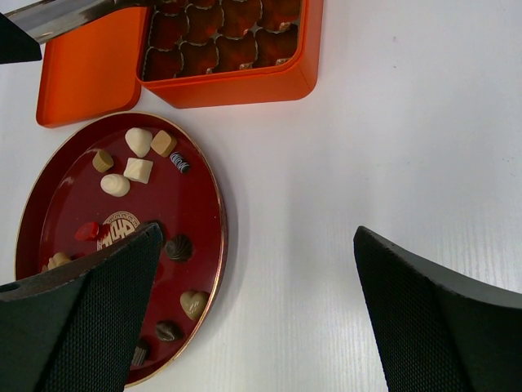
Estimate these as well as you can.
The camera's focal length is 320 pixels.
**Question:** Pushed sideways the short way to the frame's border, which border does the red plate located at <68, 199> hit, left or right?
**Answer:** left

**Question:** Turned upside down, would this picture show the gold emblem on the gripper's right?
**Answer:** yes

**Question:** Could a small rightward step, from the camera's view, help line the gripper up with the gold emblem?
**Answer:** no

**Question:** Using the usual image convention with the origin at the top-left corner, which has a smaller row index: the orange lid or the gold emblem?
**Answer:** the orange lid

